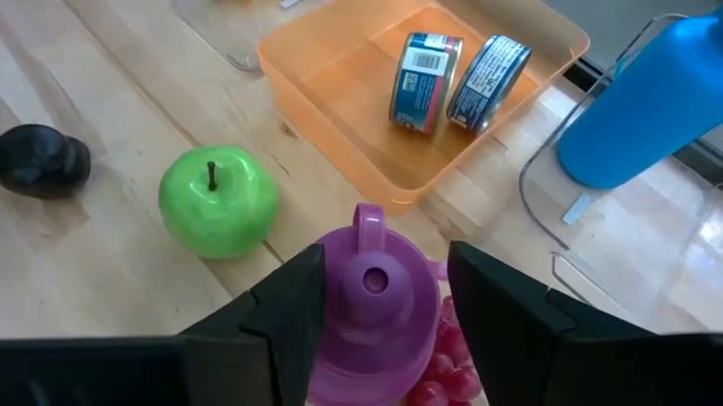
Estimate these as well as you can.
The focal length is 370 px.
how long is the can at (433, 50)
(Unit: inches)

3.1 inches.

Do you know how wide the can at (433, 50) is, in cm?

4.3 centimeters.

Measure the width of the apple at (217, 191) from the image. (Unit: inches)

3.1 inches.

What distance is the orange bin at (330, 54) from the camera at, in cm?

37.1 centimeters.

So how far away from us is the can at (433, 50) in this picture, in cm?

28.7 centimeters.

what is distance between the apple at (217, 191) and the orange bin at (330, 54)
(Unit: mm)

202 millimeters.

